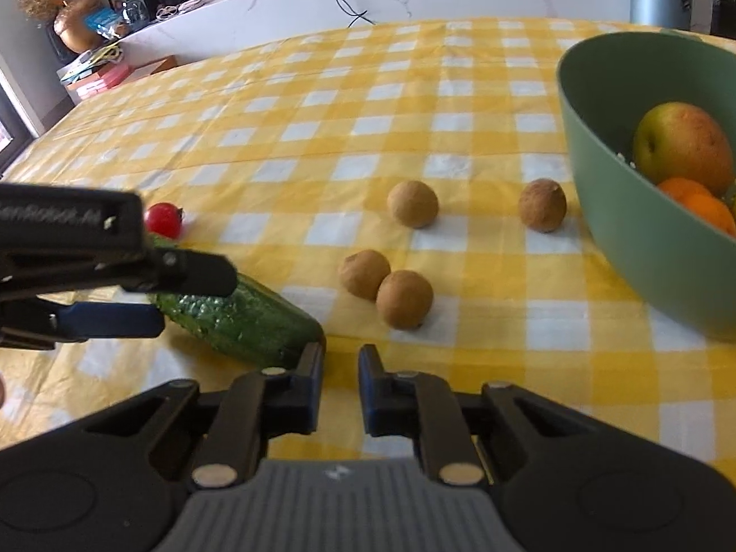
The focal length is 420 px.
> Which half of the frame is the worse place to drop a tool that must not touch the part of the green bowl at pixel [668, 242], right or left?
Right.
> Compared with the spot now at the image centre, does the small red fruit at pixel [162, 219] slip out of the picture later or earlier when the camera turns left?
Later.
